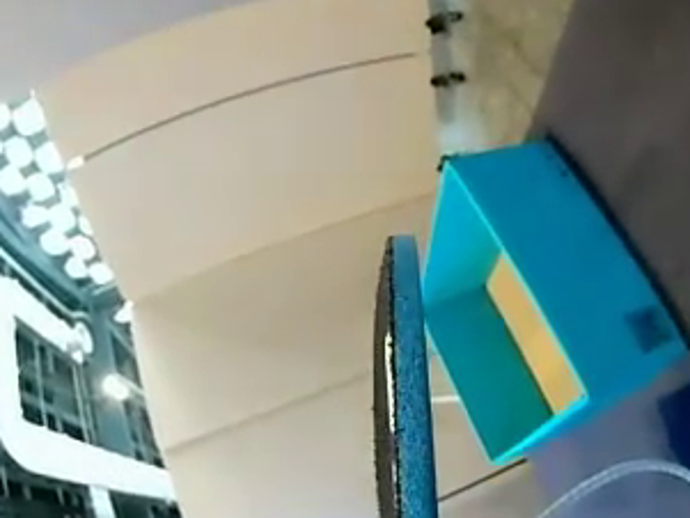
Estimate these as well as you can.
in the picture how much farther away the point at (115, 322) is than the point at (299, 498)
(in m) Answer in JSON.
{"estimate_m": 4.3}
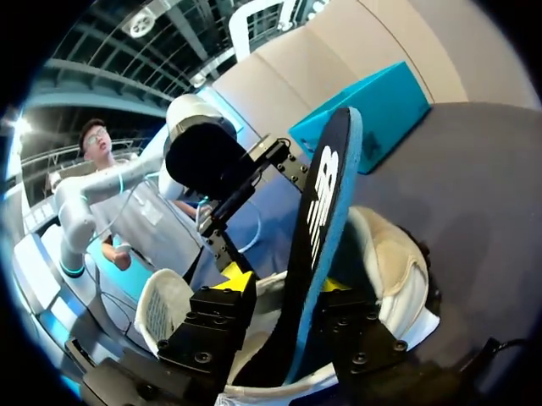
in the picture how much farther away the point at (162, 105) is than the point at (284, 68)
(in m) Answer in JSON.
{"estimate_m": 2.9}
